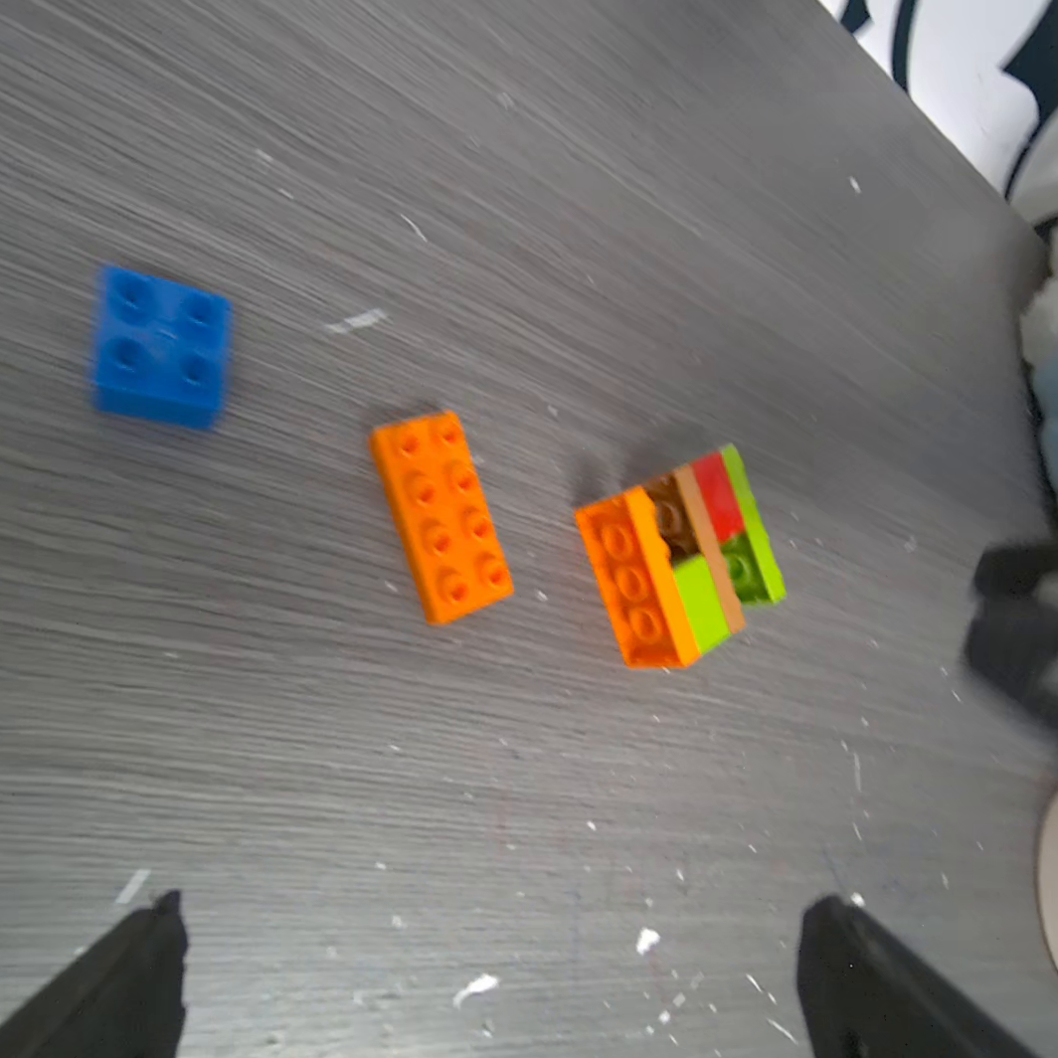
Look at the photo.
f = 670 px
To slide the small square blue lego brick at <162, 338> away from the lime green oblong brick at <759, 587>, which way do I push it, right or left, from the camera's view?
left
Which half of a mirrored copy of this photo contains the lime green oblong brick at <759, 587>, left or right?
left
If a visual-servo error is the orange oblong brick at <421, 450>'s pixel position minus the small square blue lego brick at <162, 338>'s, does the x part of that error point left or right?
right
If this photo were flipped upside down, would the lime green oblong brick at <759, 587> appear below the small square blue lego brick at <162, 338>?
no
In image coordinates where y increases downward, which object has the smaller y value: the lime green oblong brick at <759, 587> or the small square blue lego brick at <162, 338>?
the small square blue lego brick
